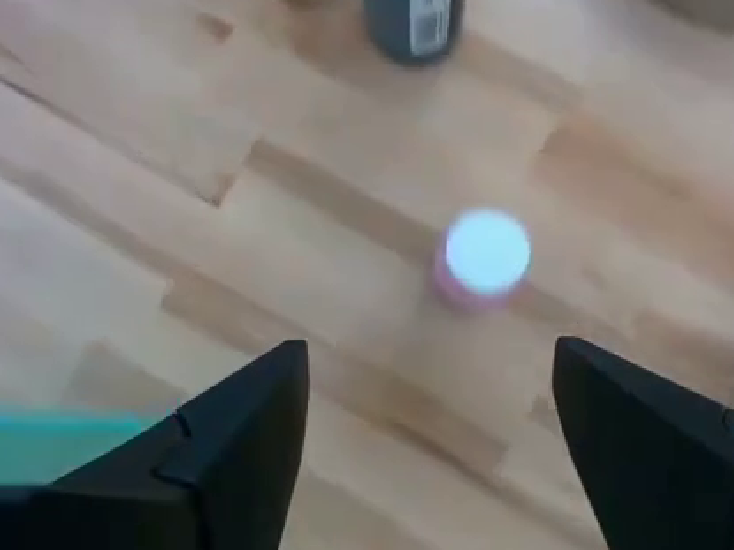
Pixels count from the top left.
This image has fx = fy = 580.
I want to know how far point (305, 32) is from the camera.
Close to 30 centimetres.
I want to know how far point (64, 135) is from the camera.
Close to 31 centimetres.
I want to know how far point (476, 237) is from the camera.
Close to 18 centimetres.
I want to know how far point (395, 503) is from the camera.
Close to 27 centimetres.
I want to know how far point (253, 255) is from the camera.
Close to 29 centimetres.
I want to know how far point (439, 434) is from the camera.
Close to 27 centimetres.
